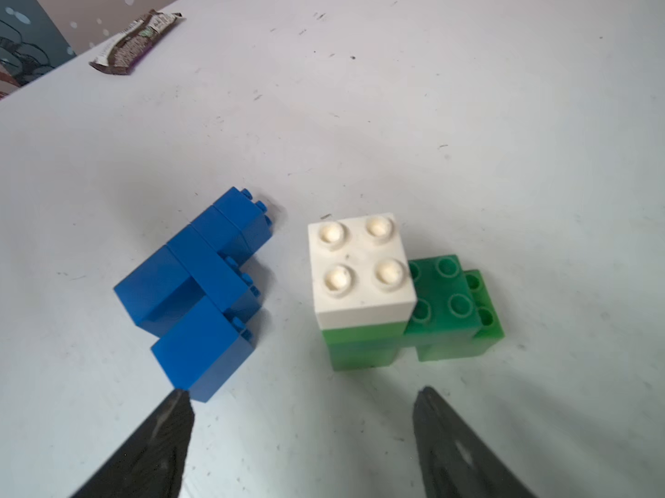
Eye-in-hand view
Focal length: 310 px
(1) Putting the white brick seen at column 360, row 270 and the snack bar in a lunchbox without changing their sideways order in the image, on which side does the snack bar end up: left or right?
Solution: left
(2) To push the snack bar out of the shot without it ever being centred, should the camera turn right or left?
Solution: right
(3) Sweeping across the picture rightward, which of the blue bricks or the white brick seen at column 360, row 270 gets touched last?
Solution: the white brick
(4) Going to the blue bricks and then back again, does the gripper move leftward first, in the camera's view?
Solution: yes
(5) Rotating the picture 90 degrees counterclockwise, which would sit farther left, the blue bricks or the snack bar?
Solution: the snack bar
